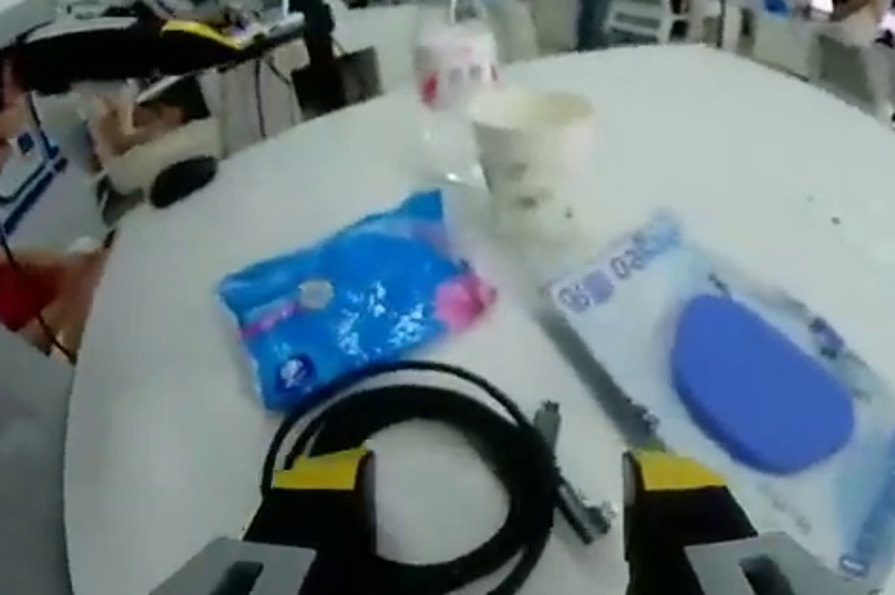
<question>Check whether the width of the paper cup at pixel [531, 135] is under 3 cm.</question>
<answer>No.</answer>
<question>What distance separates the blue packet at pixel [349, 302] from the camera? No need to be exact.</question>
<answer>~19 cm.</answer>
